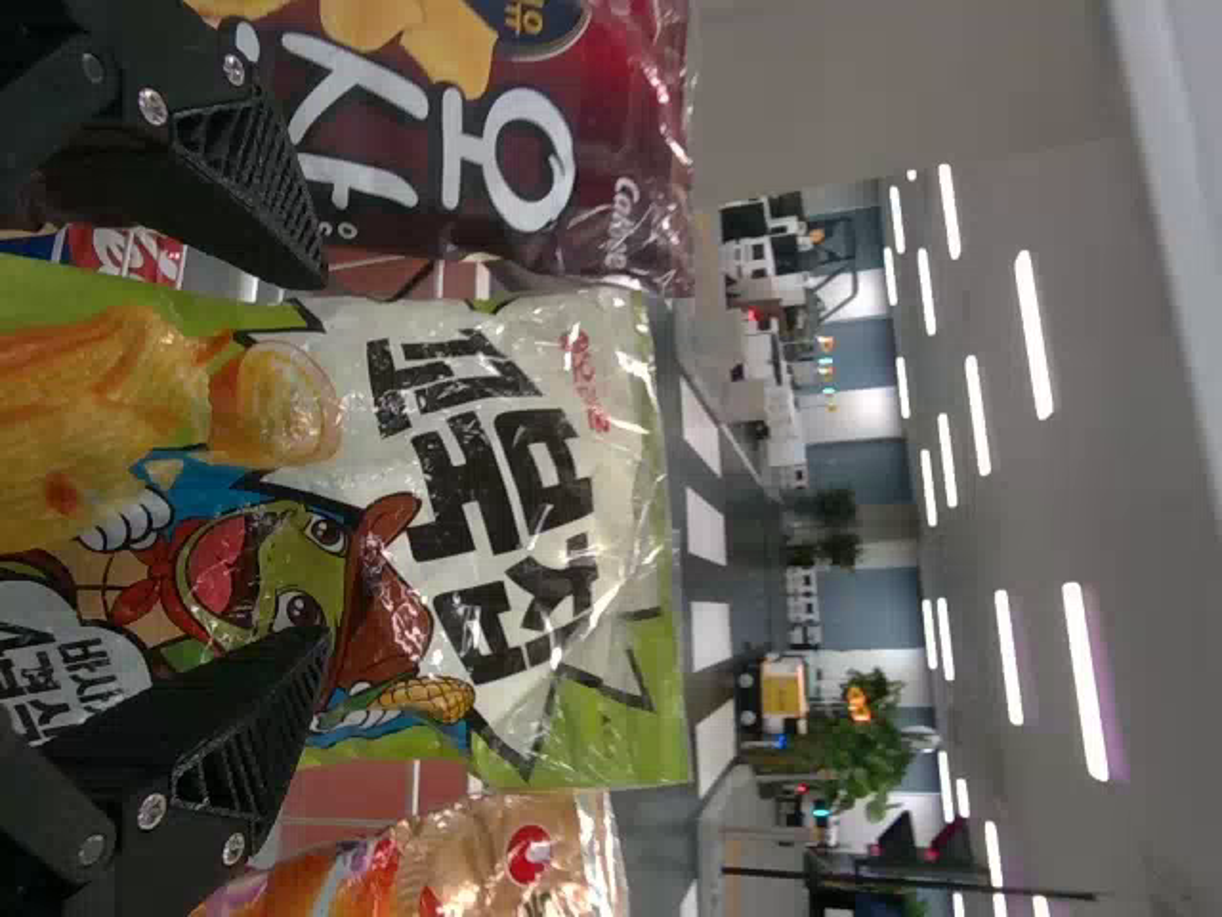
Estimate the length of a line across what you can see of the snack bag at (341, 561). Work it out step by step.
Actual size ≈ 13.3 cm
Endpoints: (332, 759), (355, 299)
Size in the image = sqrt((355 - 332)^2 + (759 - 299)^2) = 461 px
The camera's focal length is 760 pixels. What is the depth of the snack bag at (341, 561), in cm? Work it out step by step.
Depth = focal length * actual size / size in the image = 760 * 13.3 / 461 = 21.9 cm
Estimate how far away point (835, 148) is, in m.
2.09
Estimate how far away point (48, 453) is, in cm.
17.7
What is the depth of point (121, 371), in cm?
19.5
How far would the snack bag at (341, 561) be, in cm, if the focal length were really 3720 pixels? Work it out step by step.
Depth = focal length * actual size / size in the image = 3720 * 13.3 / 461 = 107.3 cm
